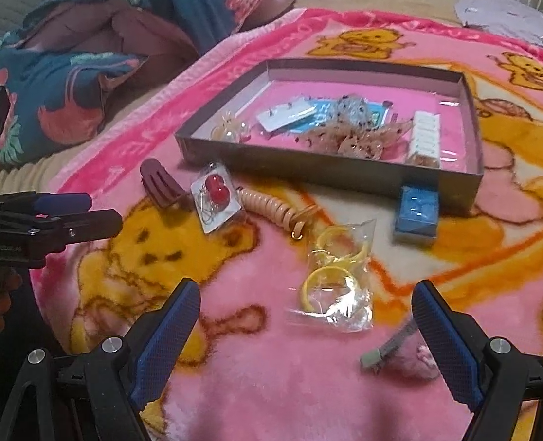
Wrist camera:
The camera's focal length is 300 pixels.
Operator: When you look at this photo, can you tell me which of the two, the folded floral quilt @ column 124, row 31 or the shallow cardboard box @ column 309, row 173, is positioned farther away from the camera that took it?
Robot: The folded floral quilt, I'd say.
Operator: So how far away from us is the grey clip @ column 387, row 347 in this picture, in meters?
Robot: 0.14 meters.
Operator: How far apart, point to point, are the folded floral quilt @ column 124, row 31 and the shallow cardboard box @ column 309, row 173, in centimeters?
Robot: Best guess: 62 centimeters.
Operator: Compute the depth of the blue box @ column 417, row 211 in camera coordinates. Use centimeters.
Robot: Maybe 19 centimeters.
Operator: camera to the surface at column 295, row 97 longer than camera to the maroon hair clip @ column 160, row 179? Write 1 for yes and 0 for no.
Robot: 1
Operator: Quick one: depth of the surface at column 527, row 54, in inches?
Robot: Roughly 16 inches from the viewpoint.
